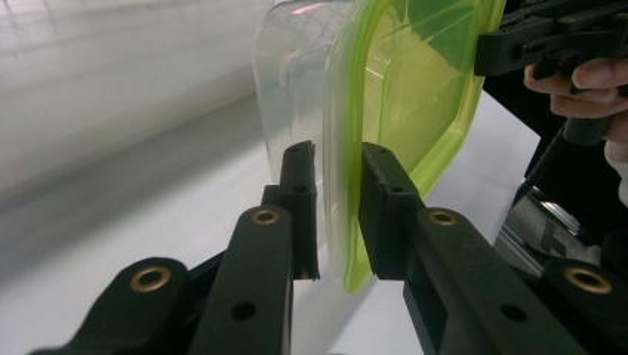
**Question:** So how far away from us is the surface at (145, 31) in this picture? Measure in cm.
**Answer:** 28.2cm

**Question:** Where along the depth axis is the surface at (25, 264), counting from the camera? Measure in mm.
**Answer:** 176mm

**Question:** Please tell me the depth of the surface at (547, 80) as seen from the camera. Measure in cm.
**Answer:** 22.9cm

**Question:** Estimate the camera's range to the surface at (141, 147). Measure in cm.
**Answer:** 23.8cm

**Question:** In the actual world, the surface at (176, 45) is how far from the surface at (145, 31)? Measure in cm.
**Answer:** 2.8cm

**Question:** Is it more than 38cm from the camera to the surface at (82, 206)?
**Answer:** nope

